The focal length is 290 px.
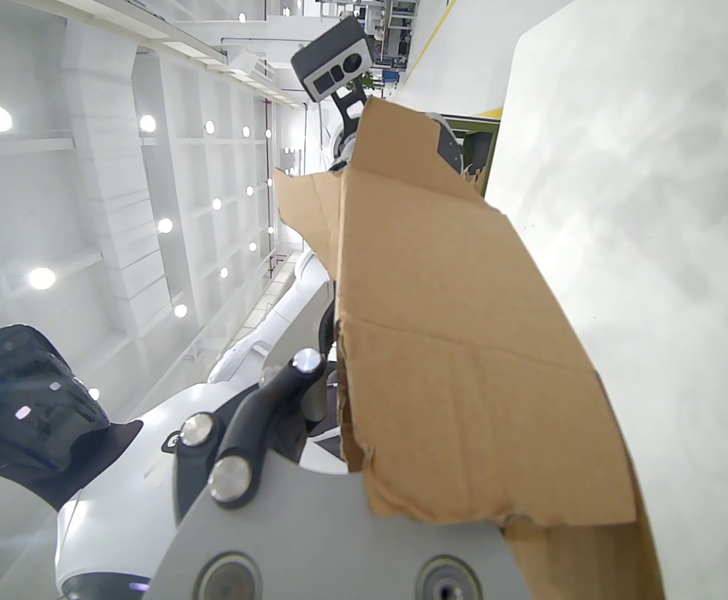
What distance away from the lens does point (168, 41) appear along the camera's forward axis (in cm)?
397.6

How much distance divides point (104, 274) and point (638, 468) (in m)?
5.742

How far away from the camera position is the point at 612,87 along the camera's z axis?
315mm

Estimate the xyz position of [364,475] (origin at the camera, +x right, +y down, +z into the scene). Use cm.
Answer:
(0.0, 3.6, 6.2)

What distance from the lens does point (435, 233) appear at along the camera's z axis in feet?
0.332

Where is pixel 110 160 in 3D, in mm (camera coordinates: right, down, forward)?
(-3709, -2022, 3744)

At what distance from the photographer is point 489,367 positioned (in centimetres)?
7.6

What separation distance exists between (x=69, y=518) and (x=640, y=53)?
838 millimetres

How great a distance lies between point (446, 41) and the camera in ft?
8.987

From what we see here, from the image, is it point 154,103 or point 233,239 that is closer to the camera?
point 154,103

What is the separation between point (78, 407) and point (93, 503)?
0.164 m

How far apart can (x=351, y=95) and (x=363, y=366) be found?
12.59 inches

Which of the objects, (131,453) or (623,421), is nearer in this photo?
(623,421)

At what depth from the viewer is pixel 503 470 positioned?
6.2 cm

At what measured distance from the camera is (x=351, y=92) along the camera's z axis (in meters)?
0.287

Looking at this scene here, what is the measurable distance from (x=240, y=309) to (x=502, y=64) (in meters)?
6.894

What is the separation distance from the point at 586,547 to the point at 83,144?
5.591 metres

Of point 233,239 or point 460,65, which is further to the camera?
point 233,239

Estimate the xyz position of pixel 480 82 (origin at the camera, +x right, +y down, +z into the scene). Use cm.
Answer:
(87.4, -163.1, 200.2)

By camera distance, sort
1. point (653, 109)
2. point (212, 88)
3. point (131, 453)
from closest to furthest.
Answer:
1. point (653, 109)
2. point (131, 453)
3. point (212, 88)

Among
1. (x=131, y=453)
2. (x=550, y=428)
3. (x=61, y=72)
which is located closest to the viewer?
(x=550, y=428)

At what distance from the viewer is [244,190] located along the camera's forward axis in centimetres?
696.1

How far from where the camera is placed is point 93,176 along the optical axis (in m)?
3.568
